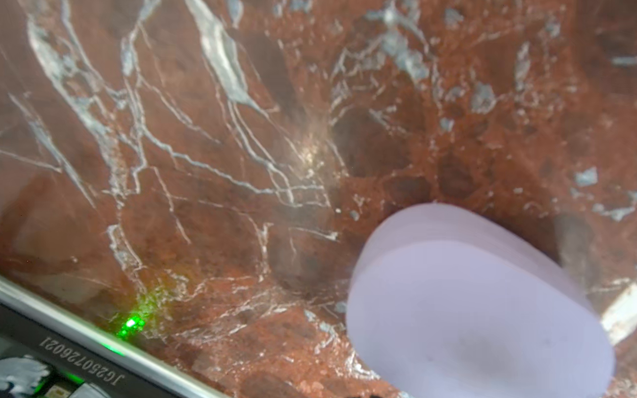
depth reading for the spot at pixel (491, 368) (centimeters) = 6.2
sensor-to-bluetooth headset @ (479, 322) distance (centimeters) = 6.1
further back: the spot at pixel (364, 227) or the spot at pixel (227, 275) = spot at pixel (227, 275)
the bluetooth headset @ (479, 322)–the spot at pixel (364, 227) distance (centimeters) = 3.8
